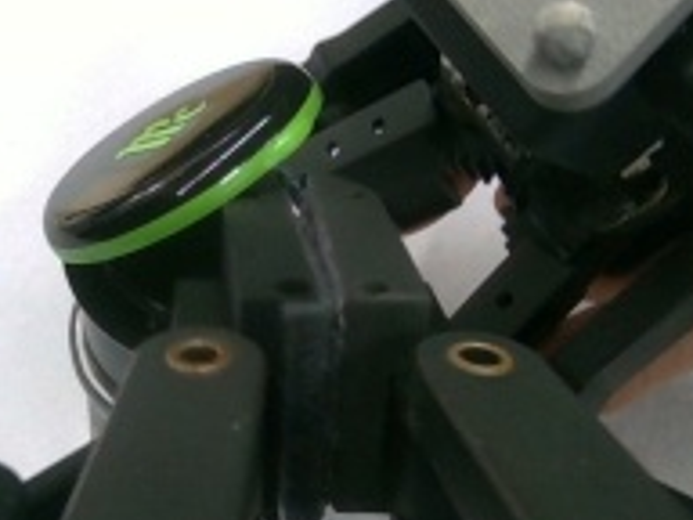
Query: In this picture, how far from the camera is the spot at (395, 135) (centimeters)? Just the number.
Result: 15.2
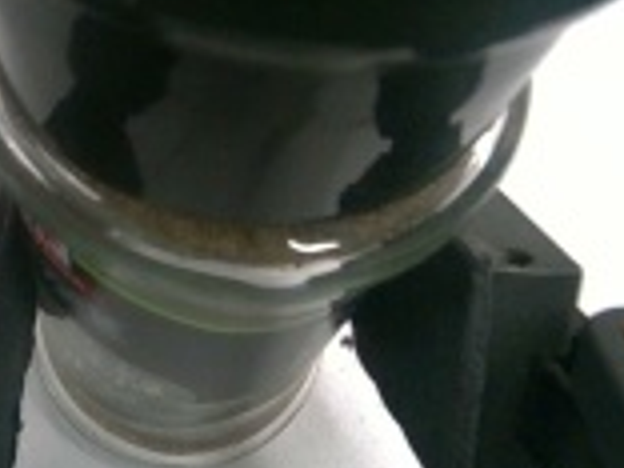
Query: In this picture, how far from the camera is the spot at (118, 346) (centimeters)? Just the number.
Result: 6.8
